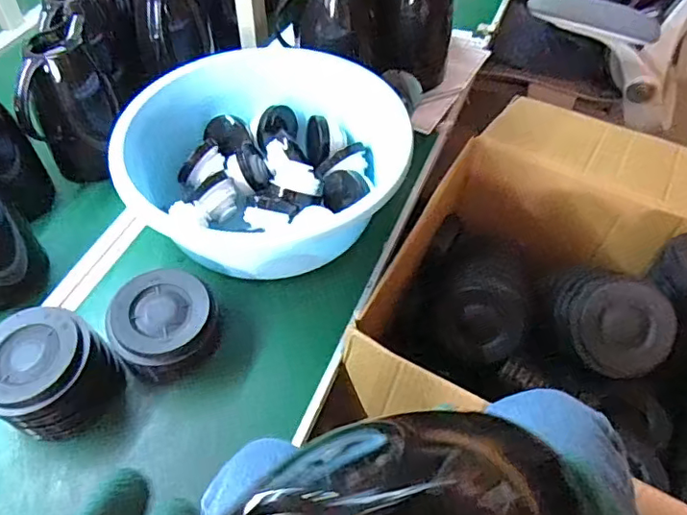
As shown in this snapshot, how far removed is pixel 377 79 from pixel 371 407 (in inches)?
17.42

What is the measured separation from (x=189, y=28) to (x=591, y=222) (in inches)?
27.14

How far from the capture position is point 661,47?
4.153ft

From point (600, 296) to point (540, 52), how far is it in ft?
3.215

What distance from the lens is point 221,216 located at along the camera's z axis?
755mm

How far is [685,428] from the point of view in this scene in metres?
0.799

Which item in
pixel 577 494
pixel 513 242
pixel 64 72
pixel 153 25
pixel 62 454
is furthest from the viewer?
pixel 513 242

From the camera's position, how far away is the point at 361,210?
719 mm

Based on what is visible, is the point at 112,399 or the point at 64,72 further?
the point at 64,72

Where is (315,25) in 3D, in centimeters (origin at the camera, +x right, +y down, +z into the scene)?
(-4.4, -35.7, 86.1)

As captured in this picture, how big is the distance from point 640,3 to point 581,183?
69.4 centimetres

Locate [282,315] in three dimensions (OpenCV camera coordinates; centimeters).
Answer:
(-7.9, 7.4, 71.2)

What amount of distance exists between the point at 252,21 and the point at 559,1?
2.565 ft

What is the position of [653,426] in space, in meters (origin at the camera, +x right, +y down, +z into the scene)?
(0.432, 0.236, 0.821)

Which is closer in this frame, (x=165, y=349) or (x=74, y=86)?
(x=165, y=349)

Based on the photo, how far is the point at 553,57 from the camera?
1.464m

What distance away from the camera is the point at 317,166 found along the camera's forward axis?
0.802m

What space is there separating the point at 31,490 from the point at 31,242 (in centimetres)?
32.0

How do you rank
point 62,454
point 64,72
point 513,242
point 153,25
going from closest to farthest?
point 62,454 < point 64,72 < point 153,25 < point 513,242

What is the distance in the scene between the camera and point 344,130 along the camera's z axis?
2.730 ft

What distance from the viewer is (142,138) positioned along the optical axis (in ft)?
2.388

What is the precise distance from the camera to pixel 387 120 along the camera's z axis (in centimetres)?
78.1

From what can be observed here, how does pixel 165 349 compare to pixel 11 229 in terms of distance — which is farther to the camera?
pixel 11 229
